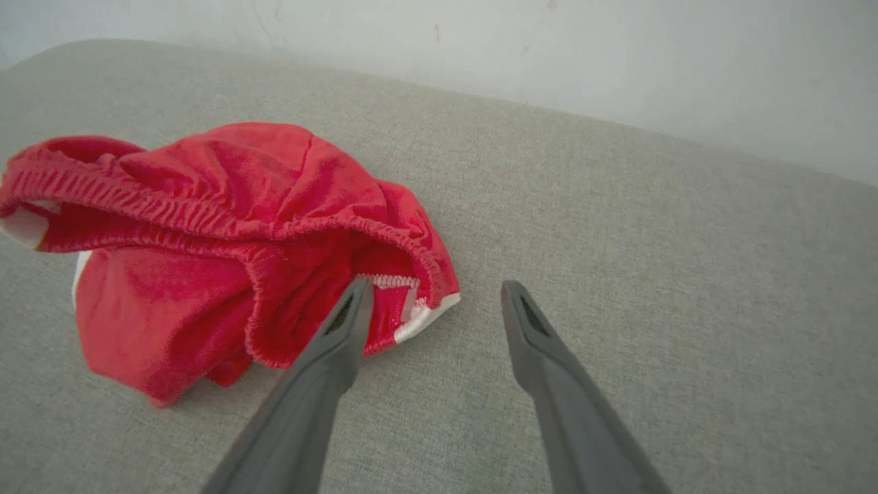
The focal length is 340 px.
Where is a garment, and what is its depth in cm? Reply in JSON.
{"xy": [223, 227], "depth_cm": 12.9}
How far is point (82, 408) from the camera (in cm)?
15.7
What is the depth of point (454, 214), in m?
0.219
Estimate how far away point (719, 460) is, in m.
0.144
